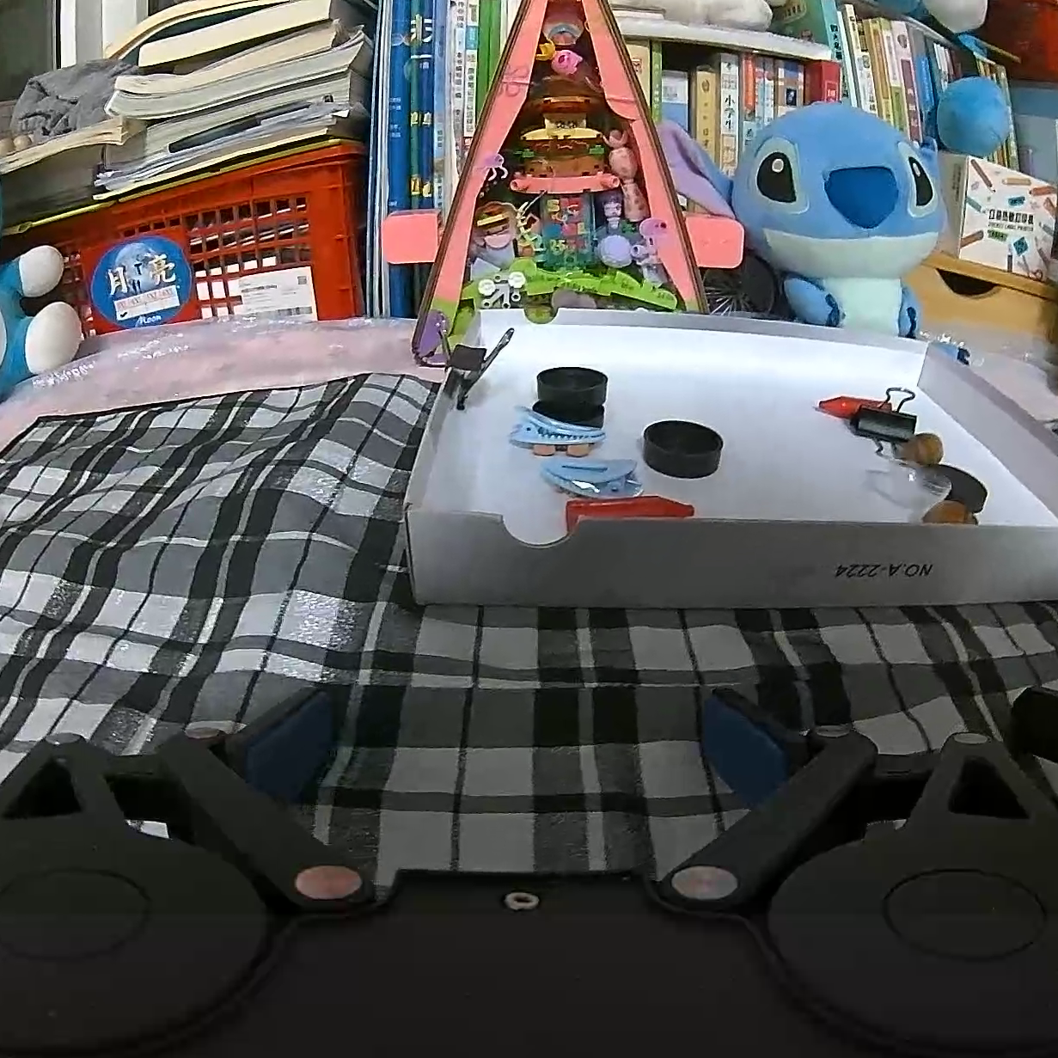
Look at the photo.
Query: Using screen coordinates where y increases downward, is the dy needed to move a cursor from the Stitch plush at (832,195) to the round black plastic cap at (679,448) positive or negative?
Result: positive
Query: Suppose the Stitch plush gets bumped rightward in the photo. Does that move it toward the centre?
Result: no
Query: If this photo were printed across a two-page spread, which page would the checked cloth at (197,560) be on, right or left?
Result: left
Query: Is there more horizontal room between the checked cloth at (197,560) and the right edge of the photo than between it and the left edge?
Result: yes
